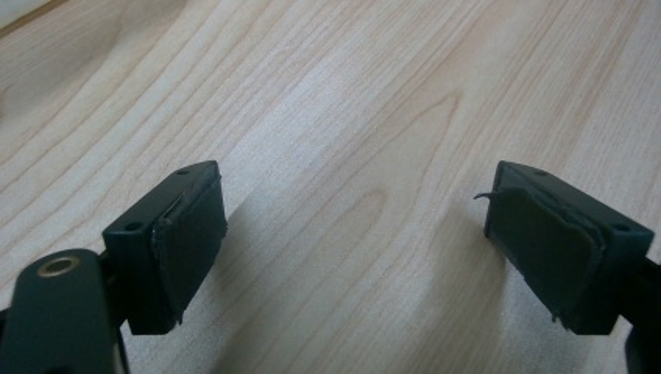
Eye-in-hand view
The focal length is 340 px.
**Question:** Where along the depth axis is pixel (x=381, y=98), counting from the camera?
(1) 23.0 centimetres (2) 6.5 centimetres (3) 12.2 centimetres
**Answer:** (3) 12.2 centimetres

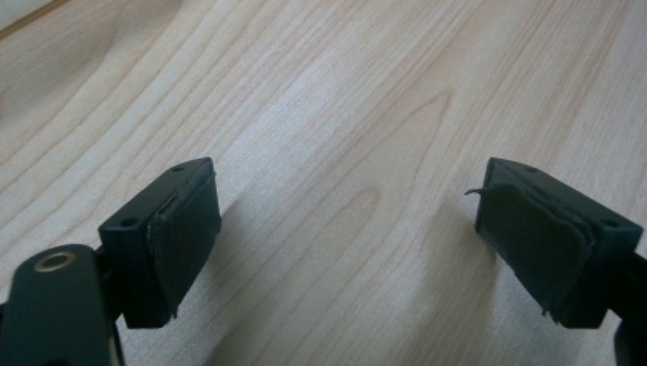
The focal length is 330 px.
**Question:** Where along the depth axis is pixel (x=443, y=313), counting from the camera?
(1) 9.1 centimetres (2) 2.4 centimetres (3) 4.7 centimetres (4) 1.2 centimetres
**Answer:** (1) 9.1 centimetres

